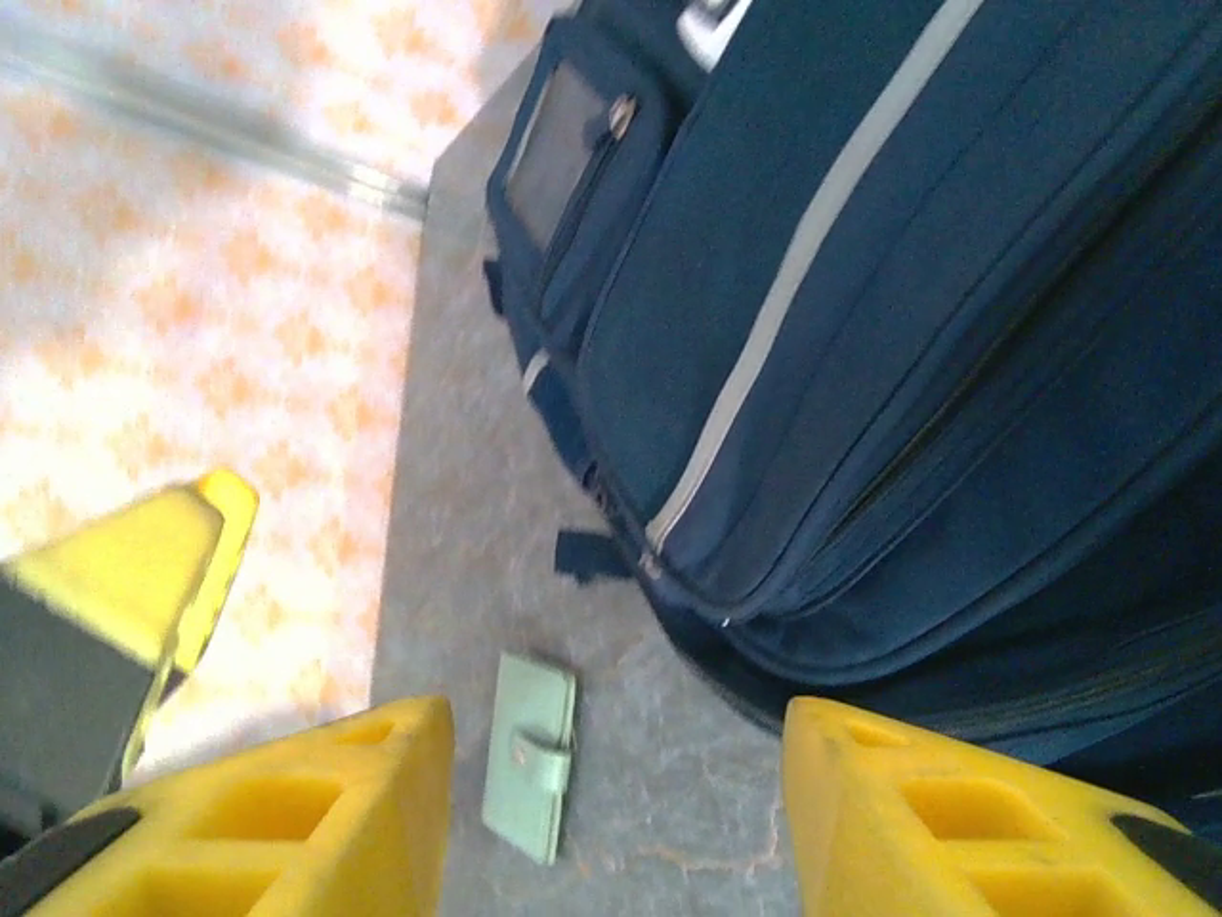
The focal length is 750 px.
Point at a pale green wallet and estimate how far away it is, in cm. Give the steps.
Location: (531, 755)
Edge pixels: (518, 848), (541, 660)
Apparent size = √((541 - 518)² + (848 - 660)²) = 189 px
Real size ≈ 10.8 cm
Depth = focal length · real size / apparent size = 750 · 10.8 / 189 = 42.9 cm
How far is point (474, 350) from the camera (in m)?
0.64
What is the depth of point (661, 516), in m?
0.26
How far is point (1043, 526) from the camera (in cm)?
17.2
